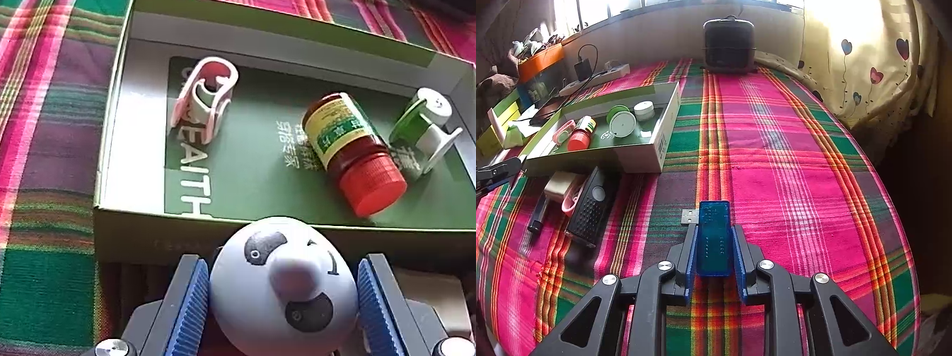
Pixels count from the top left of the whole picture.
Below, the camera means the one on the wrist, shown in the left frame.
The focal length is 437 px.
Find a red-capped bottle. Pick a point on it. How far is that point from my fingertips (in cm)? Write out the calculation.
Where the fingertips would meet: pixel (278, 267), depth ≈ 13.1 cm
Red-capped bottle: pixel (349, 147), depth ≈ 19.7 cm
Forward = object depth - fingertip depth = 19.7 - 13.1 = 6.6 cm
Right of the fingertips ≈ 3.2 cm
Down from the fingertips ≈ -3.8 cm
Total distance = √(forward² + right² + down²) = √(6.6² + 3.2² + (-3.8)²) = 8.3 cm
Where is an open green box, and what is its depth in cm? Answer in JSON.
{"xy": [255, 162], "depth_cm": 21.1}
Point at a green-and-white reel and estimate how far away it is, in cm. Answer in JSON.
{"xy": [426, 123], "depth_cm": 23.8}
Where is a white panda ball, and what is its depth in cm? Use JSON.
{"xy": [281, 299], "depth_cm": 10.6}
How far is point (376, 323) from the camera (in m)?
0.095
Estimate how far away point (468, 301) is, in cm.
18.3
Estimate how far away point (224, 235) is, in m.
0.146
